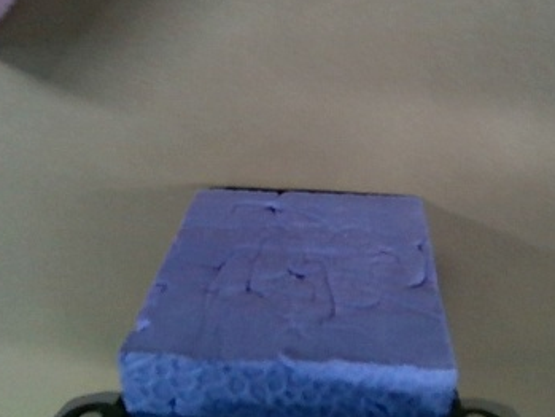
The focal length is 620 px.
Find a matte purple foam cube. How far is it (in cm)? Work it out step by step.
Pixel: (287, 358)
Opposite edges: (119, 358), (452, 352)
Apparent size = √((452 - 119)² + (358 - 352)²) = 333 px
Real size ≈ 6.0 cm
Distance from the camera = focal length × real size / apparent size = 620 × 6.0 / 333 = 11.2 cm
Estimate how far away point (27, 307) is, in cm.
19.2
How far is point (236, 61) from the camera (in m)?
0.150
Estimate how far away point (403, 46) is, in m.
0.144
